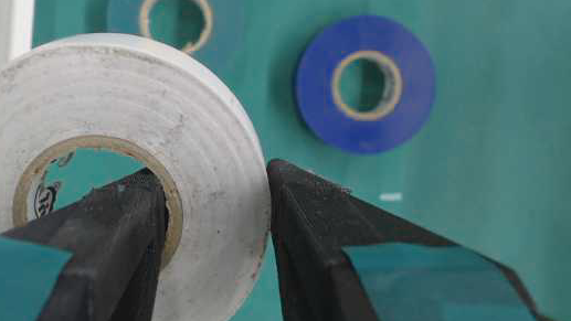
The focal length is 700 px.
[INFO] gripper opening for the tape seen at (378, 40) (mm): 75
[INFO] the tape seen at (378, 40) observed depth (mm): 378
